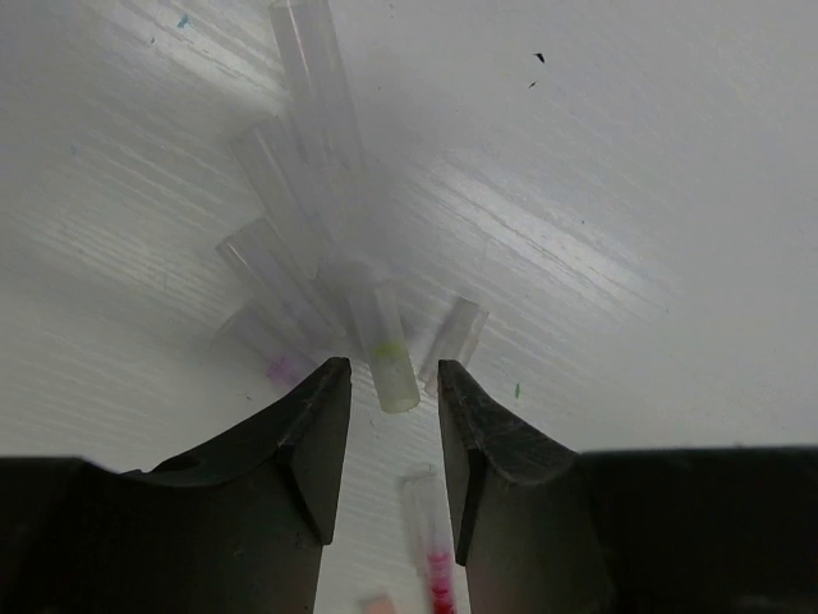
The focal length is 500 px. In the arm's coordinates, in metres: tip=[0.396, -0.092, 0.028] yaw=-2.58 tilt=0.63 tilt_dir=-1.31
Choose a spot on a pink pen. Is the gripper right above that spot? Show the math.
Pink pen: at (427, 511)
Going straight down, the gripper lands at: (386, 353)
Offset right in the picture ~ 0.015 m
Offset up in the picture ~ -0.065 m
Picture right, in the arm's axes = (cos(yaw), sin(yaw)) = (cos(-2.58), sin(-2.58)) = (-0.846, -0.533)
Picture up, in the arm's axes = (-sin(yaw), cos(yaw)) = (0.533, -0.846)
Move = offset right * picture right + offset up * picture up = 0.015 * (-0.846, -0.533) + (-0.065) * (0.533, -0.846) = (-0.047, 0.047) m
Target = tip + move = (0.396, -0.092) + (-0.047, 0.047) = (0.349, -0.045) m
Distance to move = sqrt((-0.047)**2 + 0.047**2) = 0.066 m
Lined up (within 0.02 m)? 0.066 >= 0.02, so no
